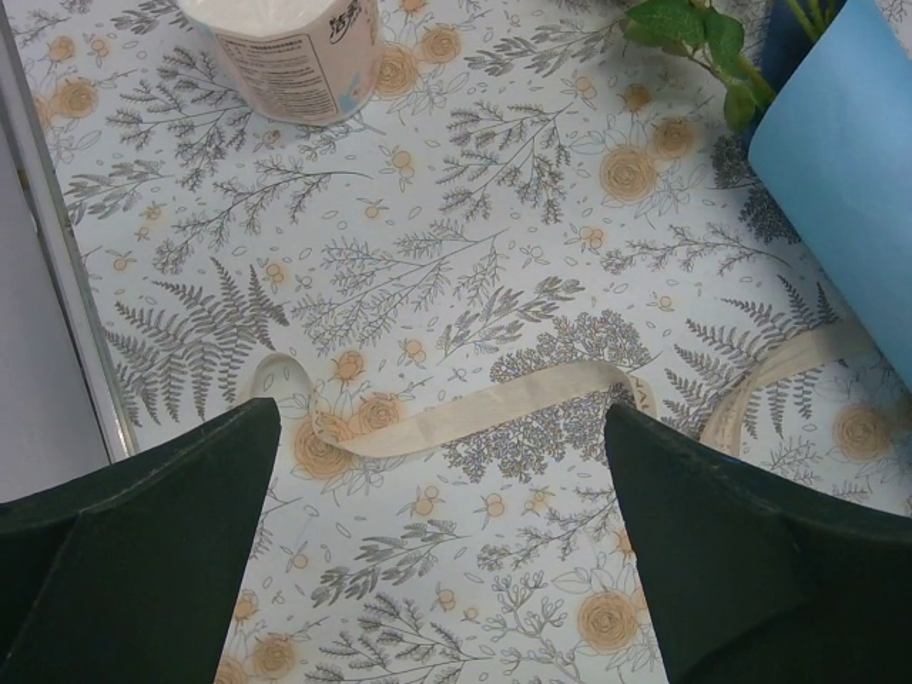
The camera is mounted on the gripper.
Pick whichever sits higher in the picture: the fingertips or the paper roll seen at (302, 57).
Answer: The paper roll seen at (302, 57).
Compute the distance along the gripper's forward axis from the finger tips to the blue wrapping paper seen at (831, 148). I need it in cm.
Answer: 19.2 centimetres.
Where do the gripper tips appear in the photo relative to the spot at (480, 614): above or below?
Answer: Above.
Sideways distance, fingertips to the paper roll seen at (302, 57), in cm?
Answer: Left: 7.9 centimetres.
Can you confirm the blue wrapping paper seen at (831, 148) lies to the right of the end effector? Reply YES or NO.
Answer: YES.
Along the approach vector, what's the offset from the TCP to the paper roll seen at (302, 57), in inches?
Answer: 9.3 inches.
